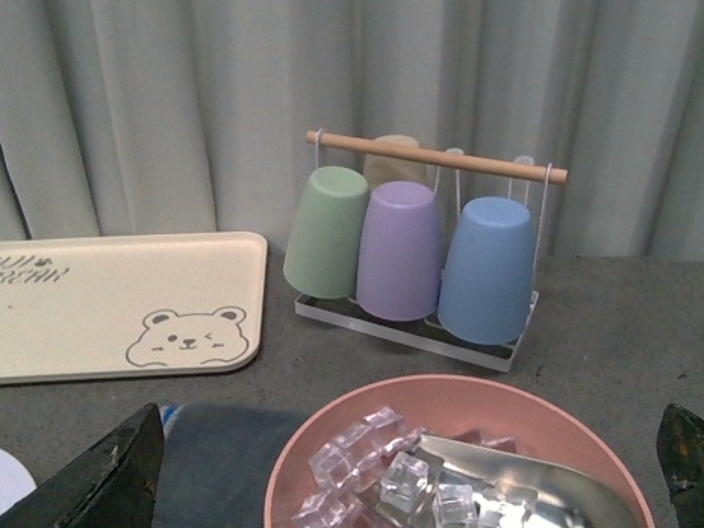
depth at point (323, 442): 36.7 centimeters
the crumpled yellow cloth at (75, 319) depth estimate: no crumpled yellow cloth in this image
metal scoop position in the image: (591, 509)
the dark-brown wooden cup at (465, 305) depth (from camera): no dark-brown wooden cup in view
